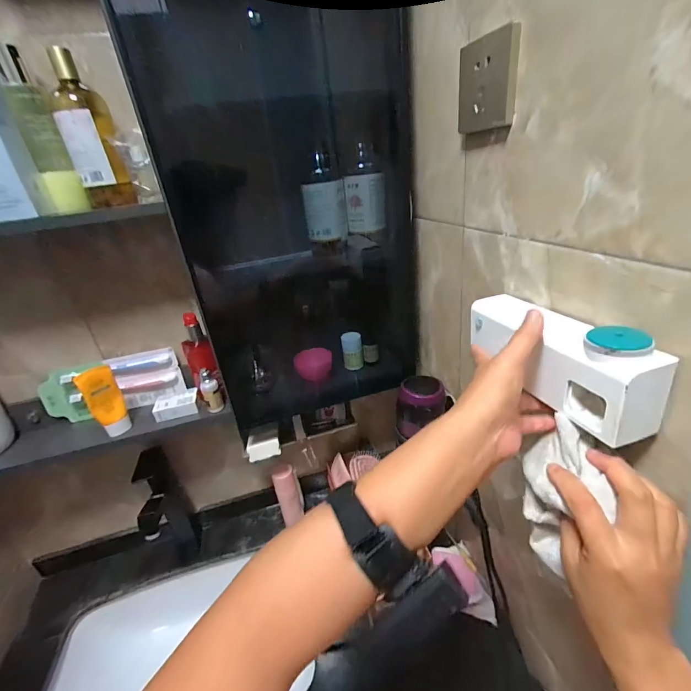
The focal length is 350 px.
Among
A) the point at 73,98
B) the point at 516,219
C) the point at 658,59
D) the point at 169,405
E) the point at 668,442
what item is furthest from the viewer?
the point at 169,405

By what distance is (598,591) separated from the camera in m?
0.272

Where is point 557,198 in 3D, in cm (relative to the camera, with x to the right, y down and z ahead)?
(20.4, -14.2, 34.2)

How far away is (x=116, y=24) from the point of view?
40.0 centimetres

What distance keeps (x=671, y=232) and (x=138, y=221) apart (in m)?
0.697

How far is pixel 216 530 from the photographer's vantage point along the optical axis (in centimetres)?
88.1

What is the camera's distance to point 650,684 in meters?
0.256

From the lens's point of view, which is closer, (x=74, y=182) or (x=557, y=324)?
(x=557, y=324)

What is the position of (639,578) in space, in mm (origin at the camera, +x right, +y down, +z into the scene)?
(213, 168, 257)

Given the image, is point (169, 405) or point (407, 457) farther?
point (169, 405)

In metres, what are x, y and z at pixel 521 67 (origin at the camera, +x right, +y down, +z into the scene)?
(0.172, -0.272, 0.347)

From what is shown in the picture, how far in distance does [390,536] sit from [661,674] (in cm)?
21.9

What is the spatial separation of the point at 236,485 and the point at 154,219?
60.4 centimetres

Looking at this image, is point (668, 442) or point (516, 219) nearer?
point (668, 442)

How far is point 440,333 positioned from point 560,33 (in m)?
0.407

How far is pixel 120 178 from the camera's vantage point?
511 millimetres

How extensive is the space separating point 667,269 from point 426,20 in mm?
446

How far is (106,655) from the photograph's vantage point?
0.705 m

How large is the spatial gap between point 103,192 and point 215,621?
1.854 feet

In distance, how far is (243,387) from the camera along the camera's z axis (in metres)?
0.665

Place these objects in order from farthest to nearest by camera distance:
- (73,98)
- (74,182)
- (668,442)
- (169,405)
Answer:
(169,405)
(74,182)
(73,98)
(668,442)

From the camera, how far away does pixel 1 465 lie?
1.972 ft

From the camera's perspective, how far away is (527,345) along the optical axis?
304 millimetres
